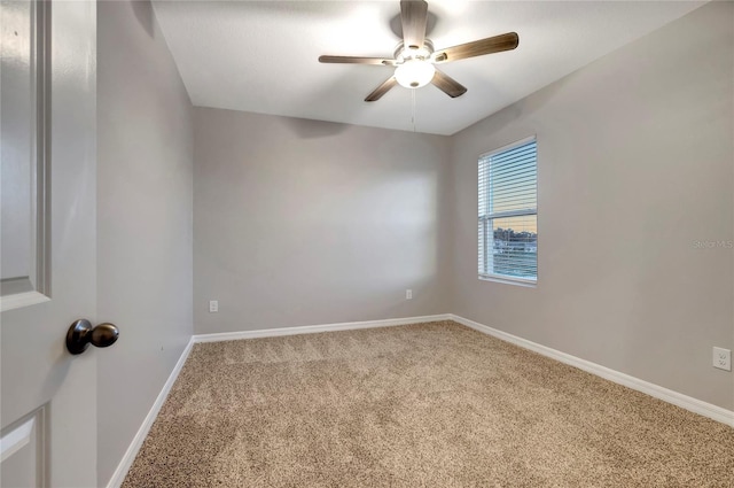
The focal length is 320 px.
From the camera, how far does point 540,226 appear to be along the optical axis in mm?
2910

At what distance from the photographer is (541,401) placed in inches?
80.3

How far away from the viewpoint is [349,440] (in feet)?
5.37

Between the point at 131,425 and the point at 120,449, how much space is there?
0.12 meters

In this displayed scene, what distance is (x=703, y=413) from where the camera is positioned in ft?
6.17

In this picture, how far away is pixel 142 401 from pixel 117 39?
5.62 feet

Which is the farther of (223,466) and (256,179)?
(256,179)

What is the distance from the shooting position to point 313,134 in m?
3.58

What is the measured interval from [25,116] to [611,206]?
9.82ft

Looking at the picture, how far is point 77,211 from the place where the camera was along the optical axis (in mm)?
547

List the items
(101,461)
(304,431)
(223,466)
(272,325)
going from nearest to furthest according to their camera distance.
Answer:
(101,461) < (223,466) < (304,431) < (272,325)

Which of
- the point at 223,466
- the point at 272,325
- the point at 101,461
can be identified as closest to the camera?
the point at 101,461

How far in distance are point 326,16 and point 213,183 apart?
6.64 ft

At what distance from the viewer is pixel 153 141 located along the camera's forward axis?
1.83 meters

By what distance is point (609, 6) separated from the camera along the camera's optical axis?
1882 millimetres

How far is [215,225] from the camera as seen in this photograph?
3273mm

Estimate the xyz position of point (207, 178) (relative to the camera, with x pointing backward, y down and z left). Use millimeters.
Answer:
(-3238, -670, 1640)

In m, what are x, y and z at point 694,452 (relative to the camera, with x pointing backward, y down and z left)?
(-1.56, 1.03, -1.61)

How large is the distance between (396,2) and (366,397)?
2.43 meters

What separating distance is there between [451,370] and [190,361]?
2200mm

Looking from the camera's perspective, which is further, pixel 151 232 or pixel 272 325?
pixel 272 325

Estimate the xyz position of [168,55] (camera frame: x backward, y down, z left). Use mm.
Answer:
(-2201, -1311, 1387)
